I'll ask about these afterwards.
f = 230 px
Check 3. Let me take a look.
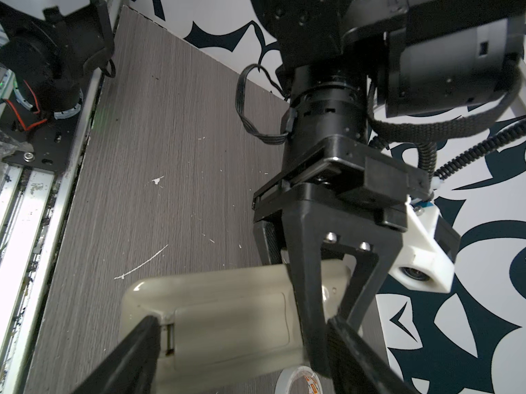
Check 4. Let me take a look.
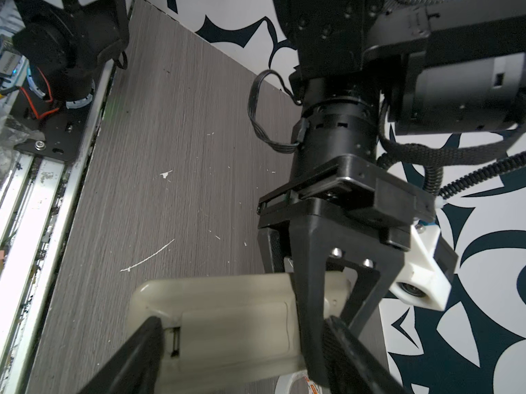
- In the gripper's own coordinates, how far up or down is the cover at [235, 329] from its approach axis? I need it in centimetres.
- 1.6 cm down
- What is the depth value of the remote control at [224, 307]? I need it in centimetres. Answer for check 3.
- ~10.8 cm
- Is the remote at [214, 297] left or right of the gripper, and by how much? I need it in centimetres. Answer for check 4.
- 1.3 cm to the left
